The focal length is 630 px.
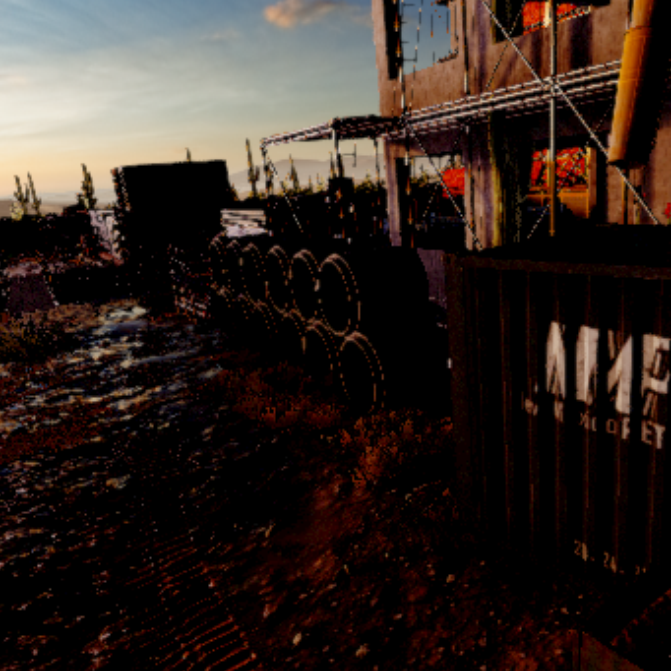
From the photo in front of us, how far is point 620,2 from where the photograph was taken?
938cm

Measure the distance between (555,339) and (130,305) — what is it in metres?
18.4

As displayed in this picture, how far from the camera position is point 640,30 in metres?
5.60

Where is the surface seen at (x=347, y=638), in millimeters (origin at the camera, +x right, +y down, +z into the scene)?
(107, 2287, 4619)

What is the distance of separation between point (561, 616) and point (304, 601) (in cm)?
208

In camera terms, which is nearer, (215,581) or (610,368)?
(610,368)

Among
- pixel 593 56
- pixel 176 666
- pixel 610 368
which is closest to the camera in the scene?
pixel 610 368

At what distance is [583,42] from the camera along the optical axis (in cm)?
1014

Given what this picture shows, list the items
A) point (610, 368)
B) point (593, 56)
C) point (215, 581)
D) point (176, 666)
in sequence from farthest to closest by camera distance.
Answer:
point (593, 56)
point (215, 581)
point (176, 666)
point (610, 368)

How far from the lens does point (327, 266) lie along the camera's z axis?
9.56m

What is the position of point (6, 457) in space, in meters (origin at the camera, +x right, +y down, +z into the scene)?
(-4.46, 1.72, 9.19)

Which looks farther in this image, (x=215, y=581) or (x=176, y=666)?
(x=215, y=581)

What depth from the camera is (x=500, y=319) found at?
4.82 metres

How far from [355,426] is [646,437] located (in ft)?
15.3

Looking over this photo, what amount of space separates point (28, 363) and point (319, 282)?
875 centimetres

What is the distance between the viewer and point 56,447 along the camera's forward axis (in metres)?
9.45

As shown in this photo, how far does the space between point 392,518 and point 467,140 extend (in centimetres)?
960

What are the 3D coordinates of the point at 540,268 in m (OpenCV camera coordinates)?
(1.47, -0.47, 4.38)

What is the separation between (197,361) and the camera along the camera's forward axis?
13.7m

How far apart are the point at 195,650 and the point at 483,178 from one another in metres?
10.9

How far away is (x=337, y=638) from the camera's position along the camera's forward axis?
4636mm

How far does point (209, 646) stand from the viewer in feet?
15.7
